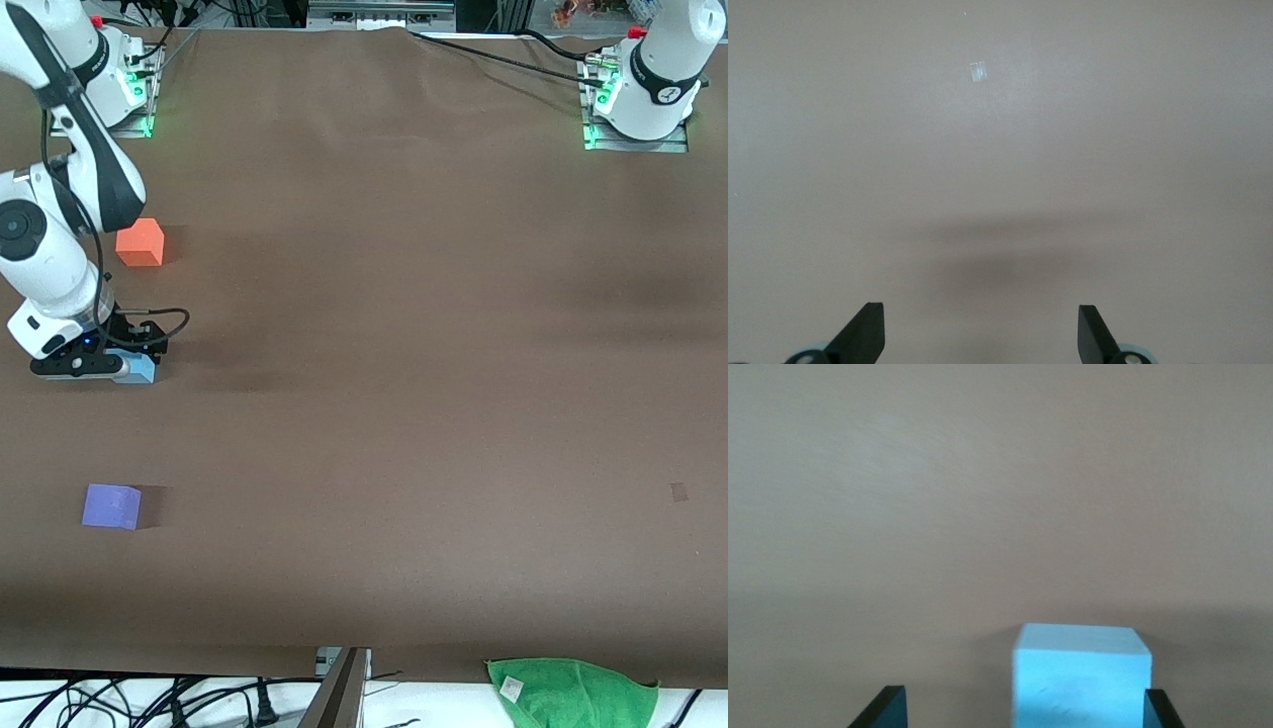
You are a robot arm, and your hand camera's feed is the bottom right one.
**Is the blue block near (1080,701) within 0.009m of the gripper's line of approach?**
No.

